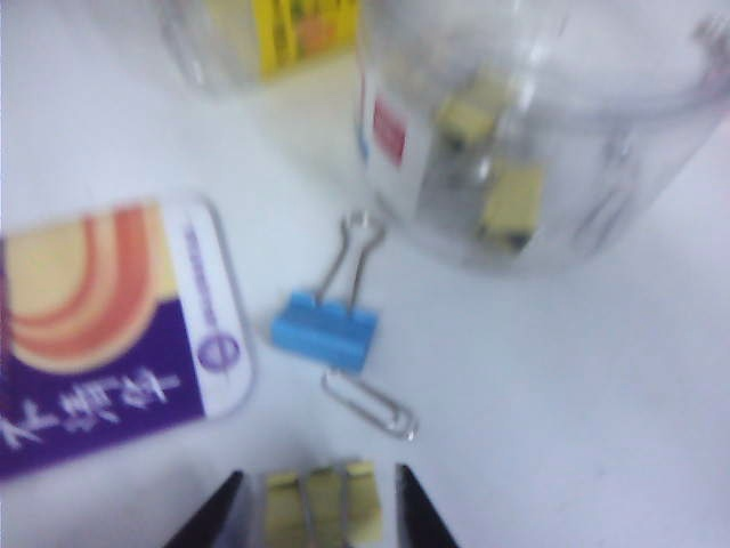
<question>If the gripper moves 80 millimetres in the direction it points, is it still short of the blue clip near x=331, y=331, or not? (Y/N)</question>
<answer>N</answer>
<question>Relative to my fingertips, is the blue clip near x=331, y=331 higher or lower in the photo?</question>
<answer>higher</answer>
